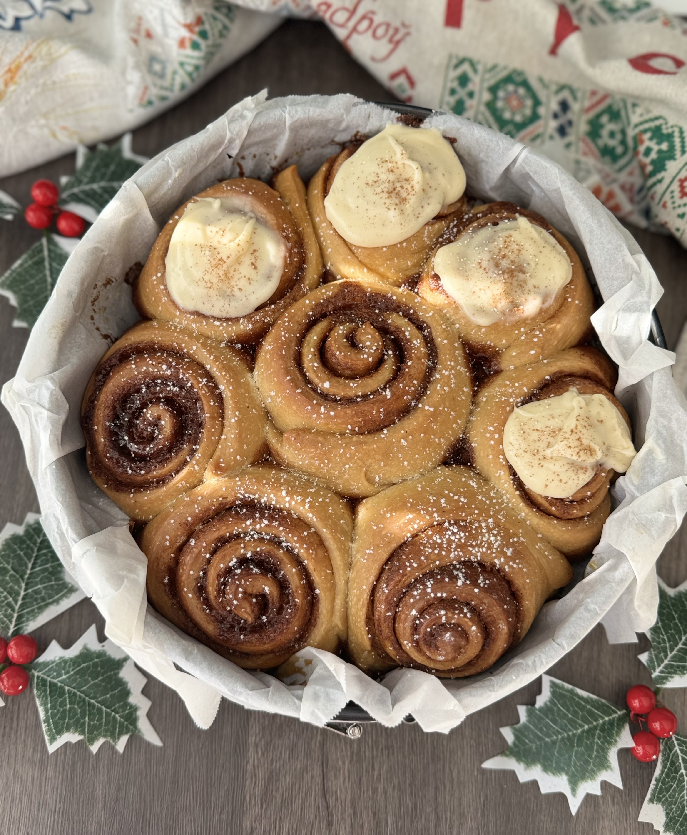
width of the artificial holly leaf located at (565, 742) in scene (millimetres): 56
required jaw opening for the cream cheese frosting dollop located at (393, 186) (millimetres): 56
est. length of the cluster of red berries located at (653, 722) (millimetres): 31
straight-line distance the cream cheese frosting dollop located at (393, 186) to the swirl of cinnamon roll located at (445, 575) (millimetres): 153
line length the artificial holly leaf located at (565, 742) to the cluster of red berries located at (653, 722) (millimetres): 37
object width the cluster of red berries located at (653, 722) (millimetres): 18
estimated width of the swirl of cinnamon roll located at (445, 575) (millimetres): 79
